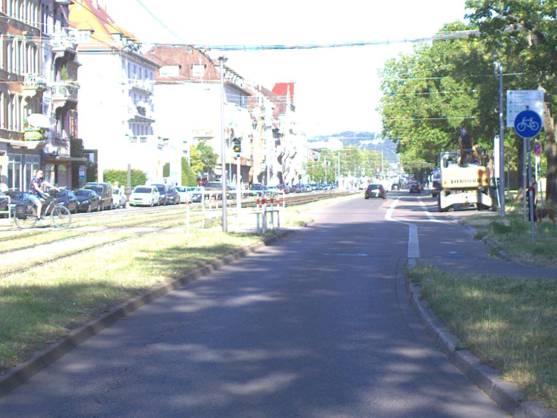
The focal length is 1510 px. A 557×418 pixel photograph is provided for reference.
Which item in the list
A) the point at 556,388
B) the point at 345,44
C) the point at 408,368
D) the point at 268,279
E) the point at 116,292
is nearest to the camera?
the point at 556,388

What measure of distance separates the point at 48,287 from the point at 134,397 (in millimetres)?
7622

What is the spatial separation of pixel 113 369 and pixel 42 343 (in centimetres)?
76

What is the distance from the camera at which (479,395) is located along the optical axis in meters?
11.3

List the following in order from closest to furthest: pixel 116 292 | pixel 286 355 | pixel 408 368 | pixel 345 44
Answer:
pixel 408 368 → pixel 286 355 → pixel 116 292 → pixel 345 44

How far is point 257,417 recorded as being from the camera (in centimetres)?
1012

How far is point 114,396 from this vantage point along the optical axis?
11095mm

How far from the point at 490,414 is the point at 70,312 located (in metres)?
6.28

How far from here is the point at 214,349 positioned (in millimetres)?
14299

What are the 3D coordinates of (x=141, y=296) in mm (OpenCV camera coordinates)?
(-1671, 1057, 18446)

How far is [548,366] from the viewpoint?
11.9 meters

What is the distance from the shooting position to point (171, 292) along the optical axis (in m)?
20.1

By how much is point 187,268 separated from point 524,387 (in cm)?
1282

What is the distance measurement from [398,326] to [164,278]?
5374mm

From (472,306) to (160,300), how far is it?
432cm

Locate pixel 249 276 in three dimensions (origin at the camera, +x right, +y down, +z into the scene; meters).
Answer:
(-0.47, 1.08, 24.33)

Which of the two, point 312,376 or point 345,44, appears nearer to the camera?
point 312,376

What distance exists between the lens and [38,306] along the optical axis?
51.6ft

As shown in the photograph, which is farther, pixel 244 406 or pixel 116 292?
pixel 116 292

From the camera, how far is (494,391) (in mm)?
11618

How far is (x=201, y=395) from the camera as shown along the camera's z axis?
11178 mm

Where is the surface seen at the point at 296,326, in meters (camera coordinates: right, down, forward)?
(0.20, 1.27, 16.52)

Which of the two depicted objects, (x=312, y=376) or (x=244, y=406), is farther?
(x=312, y=376)
